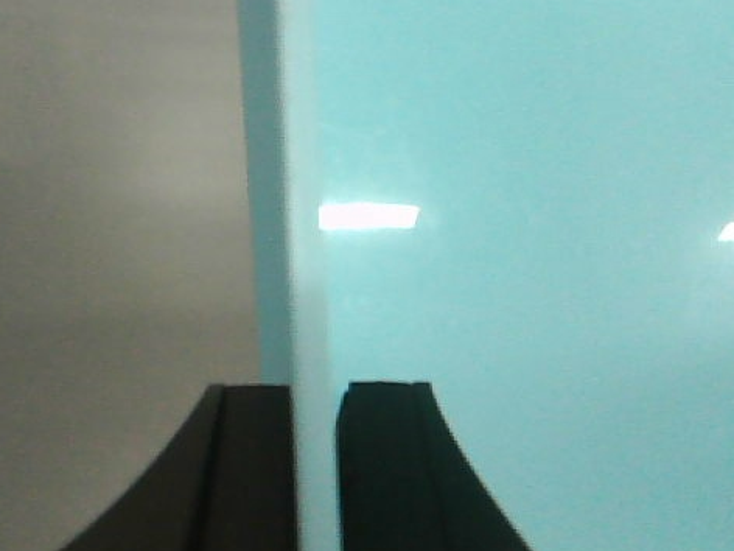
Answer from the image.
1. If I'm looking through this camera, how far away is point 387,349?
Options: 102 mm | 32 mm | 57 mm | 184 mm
184 mm
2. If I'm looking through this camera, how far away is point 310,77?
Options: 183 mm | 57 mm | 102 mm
102 mm
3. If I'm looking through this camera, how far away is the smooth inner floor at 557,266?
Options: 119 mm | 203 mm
203 mm
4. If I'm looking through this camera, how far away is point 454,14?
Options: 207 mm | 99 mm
207 mm
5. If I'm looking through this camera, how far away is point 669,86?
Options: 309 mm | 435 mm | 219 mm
219 mm
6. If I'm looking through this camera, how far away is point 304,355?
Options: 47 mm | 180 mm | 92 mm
92 mm
